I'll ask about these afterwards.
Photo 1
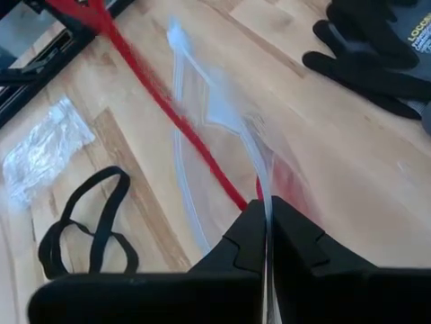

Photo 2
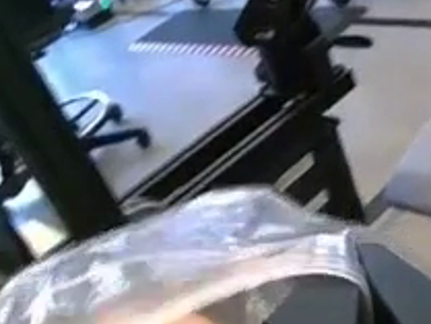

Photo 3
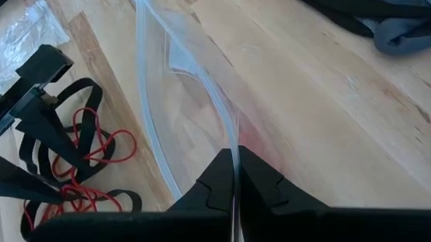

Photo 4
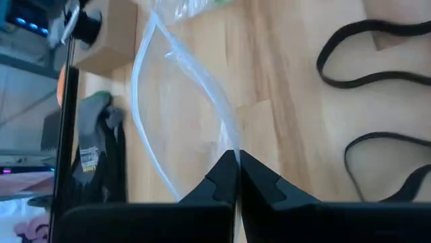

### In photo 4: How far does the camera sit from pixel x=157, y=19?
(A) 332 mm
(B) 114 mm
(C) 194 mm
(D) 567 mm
A

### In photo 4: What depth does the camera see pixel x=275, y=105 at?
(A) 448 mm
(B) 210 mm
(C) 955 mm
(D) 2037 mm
B

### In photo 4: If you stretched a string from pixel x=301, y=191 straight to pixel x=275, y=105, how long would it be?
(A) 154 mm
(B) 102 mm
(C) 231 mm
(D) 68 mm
A

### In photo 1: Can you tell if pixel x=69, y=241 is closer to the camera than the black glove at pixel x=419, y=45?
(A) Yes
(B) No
B

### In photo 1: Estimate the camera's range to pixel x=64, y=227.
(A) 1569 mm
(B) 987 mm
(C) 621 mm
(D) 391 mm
D

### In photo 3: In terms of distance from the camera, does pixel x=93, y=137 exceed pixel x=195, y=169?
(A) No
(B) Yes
B

